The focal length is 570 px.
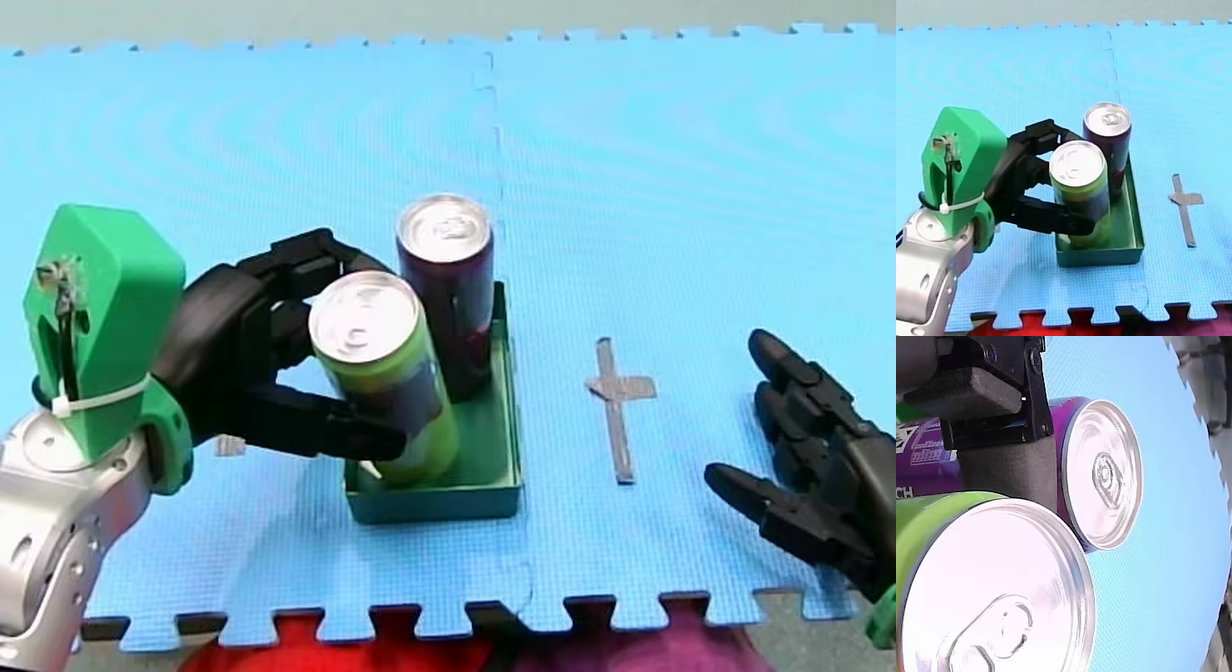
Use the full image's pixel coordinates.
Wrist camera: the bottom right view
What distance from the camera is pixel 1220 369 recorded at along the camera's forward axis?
2185mm

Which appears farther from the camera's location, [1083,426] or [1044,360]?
[1044,360]

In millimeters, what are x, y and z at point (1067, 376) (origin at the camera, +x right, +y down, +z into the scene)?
(5, -99, 424)

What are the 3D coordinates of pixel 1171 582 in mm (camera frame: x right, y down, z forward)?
(116, 81, 580)

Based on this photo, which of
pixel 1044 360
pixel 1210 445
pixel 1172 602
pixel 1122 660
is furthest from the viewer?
pixel 1210 445

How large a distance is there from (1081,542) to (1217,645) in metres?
2.156

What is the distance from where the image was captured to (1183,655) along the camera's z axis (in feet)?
2.050

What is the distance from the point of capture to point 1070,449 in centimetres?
17.7

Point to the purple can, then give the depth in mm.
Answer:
(1086, 476), 187 mm

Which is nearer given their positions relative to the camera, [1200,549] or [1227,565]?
[1200,549]

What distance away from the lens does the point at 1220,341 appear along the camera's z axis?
196.6cm

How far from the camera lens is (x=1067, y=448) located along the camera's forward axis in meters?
0.176

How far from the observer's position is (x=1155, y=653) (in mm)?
556

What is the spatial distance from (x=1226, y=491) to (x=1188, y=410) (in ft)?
0.518

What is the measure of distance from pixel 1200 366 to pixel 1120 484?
1.941 m

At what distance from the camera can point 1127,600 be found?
49.6 centimetres

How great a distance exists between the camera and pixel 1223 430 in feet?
7.052

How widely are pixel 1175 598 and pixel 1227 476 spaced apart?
5.537ft

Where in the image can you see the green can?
[929,600]
